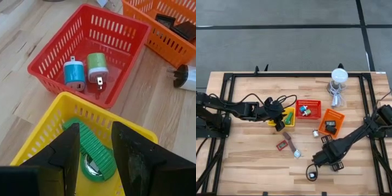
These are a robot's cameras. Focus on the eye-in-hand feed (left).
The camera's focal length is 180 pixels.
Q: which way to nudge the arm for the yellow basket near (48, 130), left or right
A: Left
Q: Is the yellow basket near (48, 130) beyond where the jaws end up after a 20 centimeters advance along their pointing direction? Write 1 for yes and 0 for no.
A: 0
